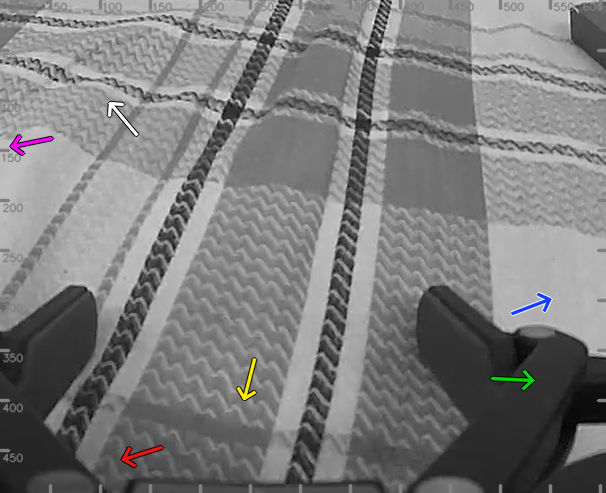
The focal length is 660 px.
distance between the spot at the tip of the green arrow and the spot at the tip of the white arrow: 17.5 centimeters
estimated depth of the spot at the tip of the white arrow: 21.5 centimeters
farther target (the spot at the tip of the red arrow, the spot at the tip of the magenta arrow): the spot at the tip of the magenta arrow
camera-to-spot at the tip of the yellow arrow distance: 14.1 centimeters
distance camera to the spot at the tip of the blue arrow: 16.4 centimeters
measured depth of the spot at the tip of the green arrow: 8.7 centimeters
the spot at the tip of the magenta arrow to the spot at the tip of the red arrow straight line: 11.4 centimeters
